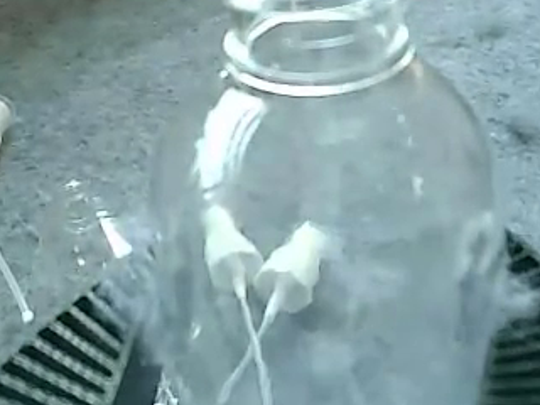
(1) I need to know: is the surface at x=113, y=233 over 0.46 m from the camera? (yes/no)
Solution: No
(2) 0.2 m — is the surface at x=159, y=105 closer than that to the camera? (yes/no)
Solution: No
(3) Tell me the distance from the viewpoint to the surface at x=166, y=54. [m]
Solution: 0.440 m
(4) how far away is the surface at x=522, y=223 from the camera in this shot
[m]
Solution: 0.332 m
(5) From the camera's point of view, which is nearer: the surface at x=159, y=176 or the surface at x=86, y=272?
Solution: The surface at x=86, y=272
(6) Need depth of the surface at x=107, y=189 from the camera. [m]
Solution: 0.342 m
(7) Can you measure the surface at x=159, y=176 to the surface at x=113, y=233 in m?
Solution: 0.040 m
